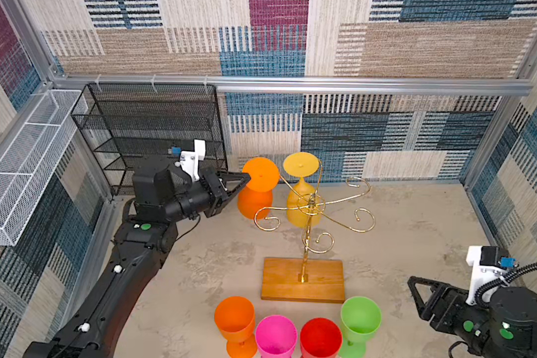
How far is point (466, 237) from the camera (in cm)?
113.8
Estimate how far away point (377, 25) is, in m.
0.88
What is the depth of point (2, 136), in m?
0.79
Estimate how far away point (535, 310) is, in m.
0.44
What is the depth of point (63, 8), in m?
0.83
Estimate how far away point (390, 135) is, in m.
1.15
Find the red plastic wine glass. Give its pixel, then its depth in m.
(321, 338), 0.780 m
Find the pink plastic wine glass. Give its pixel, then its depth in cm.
(276, 335), 81.7 cm
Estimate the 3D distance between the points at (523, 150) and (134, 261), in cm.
101.3
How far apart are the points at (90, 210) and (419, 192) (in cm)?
104.9
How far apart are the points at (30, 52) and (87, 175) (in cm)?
37.3
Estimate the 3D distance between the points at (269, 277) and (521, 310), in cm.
64.4
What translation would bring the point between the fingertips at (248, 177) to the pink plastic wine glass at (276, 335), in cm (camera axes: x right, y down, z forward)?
5.8, 33.5, 6.8
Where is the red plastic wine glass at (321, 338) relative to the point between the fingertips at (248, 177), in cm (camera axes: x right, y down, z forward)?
14.9, 33.0, 3.1
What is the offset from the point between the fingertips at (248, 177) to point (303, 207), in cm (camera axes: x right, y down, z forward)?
11.0, 5.9, 0.4
